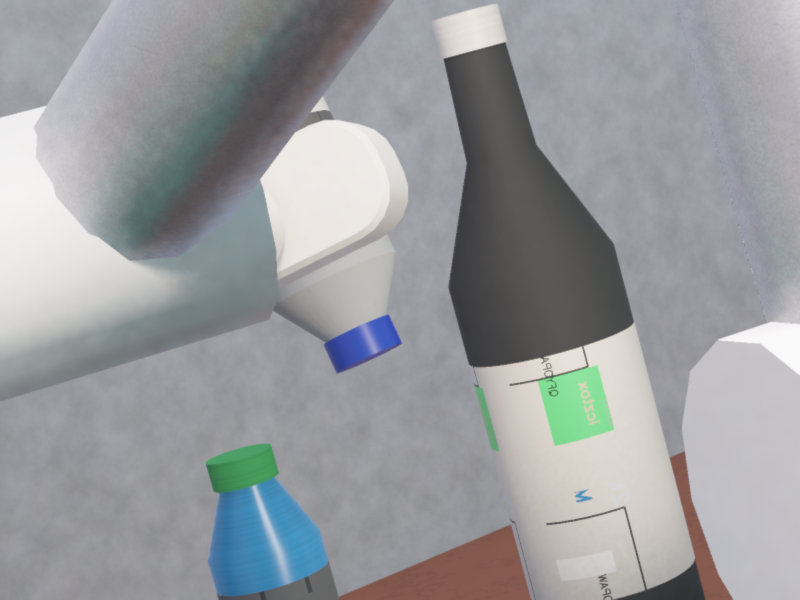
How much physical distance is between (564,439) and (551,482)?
0.067 feet

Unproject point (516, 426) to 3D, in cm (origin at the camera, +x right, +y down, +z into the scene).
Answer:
(5.1, 5.5, 88.1)

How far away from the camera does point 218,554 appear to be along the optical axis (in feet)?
2.904

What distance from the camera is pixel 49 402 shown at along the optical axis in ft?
11.487

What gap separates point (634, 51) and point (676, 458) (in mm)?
845

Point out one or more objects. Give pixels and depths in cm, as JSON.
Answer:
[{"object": "bottle", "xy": [555, 353], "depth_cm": 86.8}]

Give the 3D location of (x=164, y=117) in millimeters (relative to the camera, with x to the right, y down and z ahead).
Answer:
(-63, -49, 546)

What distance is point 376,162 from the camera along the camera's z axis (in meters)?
0.733

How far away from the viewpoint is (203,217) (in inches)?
22.68

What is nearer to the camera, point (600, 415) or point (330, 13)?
point (330, 13)

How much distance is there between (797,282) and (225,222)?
0.688 feet

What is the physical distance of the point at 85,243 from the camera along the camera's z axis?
0.576 meters

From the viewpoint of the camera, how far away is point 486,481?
3.963m

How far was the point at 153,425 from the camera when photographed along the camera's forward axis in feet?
11.813

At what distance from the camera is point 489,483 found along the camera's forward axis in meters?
3.967

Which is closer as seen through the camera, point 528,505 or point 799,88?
point 799,88

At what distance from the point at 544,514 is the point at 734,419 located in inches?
17.50

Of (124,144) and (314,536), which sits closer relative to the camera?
(124,144)
